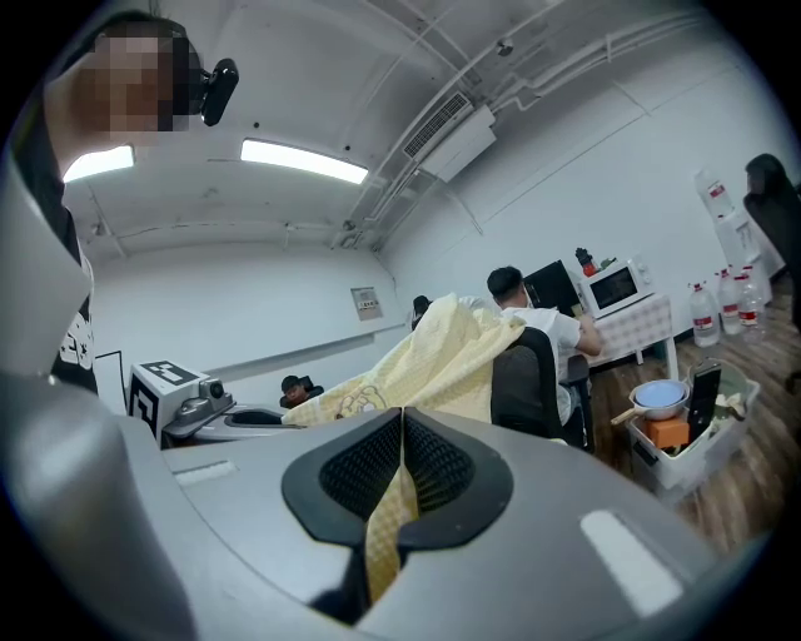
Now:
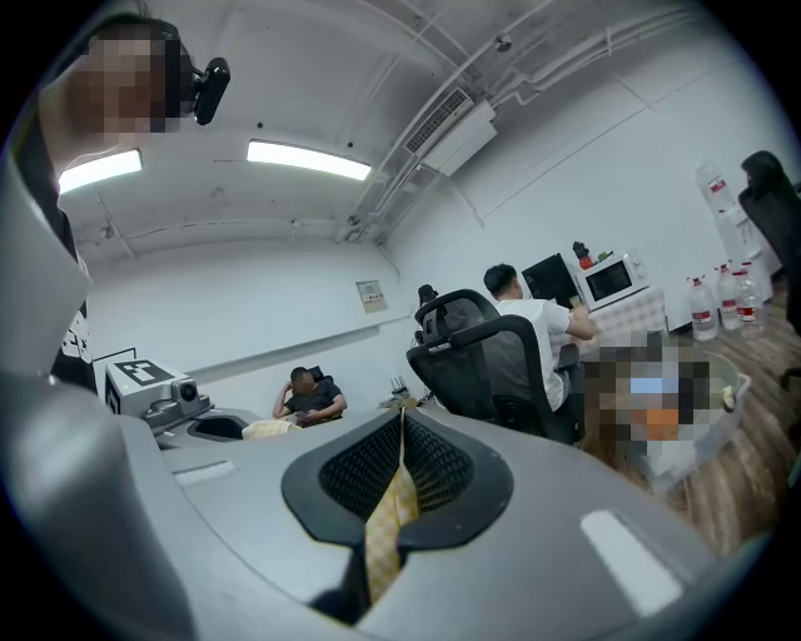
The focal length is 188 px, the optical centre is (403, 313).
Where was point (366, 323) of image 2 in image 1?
[360, 331]
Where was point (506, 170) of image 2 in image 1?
[505, 177]
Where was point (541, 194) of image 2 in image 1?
[540, 201]
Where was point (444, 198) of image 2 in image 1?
[442, 204]
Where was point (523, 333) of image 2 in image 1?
[536, 345]
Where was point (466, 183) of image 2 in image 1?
[464, 189]
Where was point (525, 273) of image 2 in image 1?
[525, 280]
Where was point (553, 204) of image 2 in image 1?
[553, 211]
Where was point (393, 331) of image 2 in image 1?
[388, 339]
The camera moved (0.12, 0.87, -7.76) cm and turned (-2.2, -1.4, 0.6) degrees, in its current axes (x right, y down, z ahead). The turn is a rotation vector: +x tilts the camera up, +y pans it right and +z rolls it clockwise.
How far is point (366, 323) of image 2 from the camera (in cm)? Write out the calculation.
In image 1: (360, 331)
Lens distortion: small
Without the rotation = (360, 331) rotated by (2.2, 1.4, -0.6) degrees = (365, 324)
Disparity in x = 365 - 366 = -1 px, too small to triangulate
Depth by eye ≈ 287.6 cm
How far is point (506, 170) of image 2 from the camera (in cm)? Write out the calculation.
In image 1: (505, 177)
Lens distortion: too large to triangulate
Depth by eye ≈ 183.0 cm
